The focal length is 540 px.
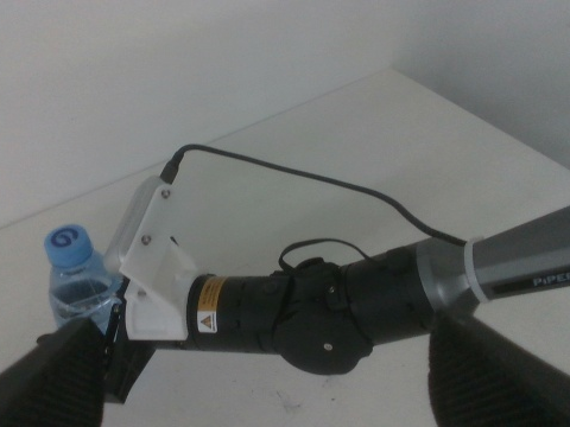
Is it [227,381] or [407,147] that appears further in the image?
[407,147]

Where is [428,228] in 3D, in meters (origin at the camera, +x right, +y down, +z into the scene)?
(0.165, 0.017, 0.635)

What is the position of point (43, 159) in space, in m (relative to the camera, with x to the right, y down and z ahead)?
(-0.279, -0.063, 0.606)

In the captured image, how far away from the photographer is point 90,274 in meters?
0.376

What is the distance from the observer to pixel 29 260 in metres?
0.597

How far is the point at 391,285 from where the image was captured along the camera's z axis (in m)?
0.324

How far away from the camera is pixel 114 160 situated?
67.4cm

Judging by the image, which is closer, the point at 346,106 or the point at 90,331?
the point at 90,331

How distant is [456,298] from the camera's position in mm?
311

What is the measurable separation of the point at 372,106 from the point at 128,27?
0.395 m

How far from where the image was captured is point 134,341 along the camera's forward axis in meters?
0.397

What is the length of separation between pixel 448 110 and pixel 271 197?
1.047 ft

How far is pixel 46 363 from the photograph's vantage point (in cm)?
9.1

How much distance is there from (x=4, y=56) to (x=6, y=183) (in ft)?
0.499

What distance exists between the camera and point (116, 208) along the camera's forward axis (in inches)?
26.13

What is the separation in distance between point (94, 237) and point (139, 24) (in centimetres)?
25.0

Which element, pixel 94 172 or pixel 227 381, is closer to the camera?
pixel 227 381

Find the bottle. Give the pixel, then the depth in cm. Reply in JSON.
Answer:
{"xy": [77, 279], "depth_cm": 37.4}
